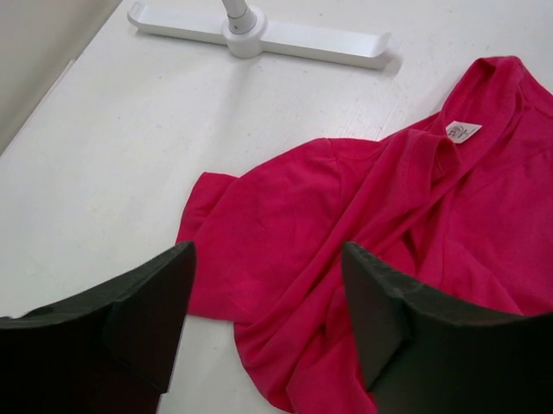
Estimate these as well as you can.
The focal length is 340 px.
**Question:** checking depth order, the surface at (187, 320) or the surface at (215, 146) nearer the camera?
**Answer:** The surface at (187, 320)

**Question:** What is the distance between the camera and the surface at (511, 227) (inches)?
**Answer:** ~10.9 in

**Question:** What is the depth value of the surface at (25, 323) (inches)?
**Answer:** ~2.4 in

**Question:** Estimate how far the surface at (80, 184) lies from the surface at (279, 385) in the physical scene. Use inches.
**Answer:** ~13.3 in

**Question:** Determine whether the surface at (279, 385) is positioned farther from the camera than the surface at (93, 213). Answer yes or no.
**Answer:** No

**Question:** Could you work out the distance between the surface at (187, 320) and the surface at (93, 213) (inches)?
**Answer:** ~7.1 in

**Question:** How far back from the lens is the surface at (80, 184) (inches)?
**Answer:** ~16.5 in

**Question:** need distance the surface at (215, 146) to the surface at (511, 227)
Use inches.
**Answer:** ~11.9 in

